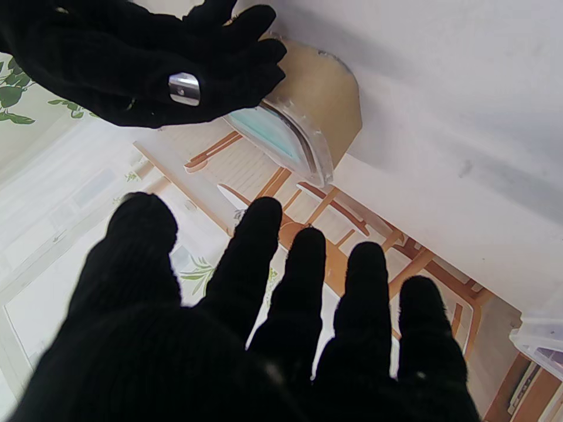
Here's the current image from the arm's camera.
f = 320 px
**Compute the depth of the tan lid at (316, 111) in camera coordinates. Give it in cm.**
I'd estimate 21.5 cm.

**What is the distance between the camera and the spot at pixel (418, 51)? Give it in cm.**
Estimated at 17.5 cm.

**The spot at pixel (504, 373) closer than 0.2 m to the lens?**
No

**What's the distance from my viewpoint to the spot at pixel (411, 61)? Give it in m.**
Somewhere near 0.184 m.

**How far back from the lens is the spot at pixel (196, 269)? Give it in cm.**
Approximately 55.7 cm.

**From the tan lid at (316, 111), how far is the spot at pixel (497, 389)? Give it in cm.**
It's about 49.4 cm.

